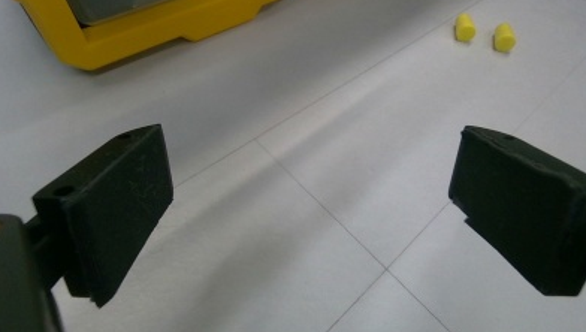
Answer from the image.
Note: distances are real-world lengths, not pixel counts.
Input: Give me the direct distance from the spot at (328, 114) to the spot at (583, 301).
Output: 5.7 in
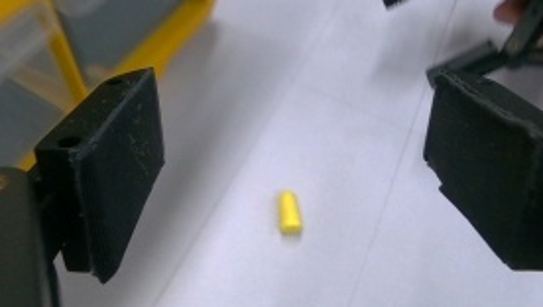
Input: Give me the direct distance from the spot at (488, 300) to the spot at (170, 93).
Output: 9.2 in
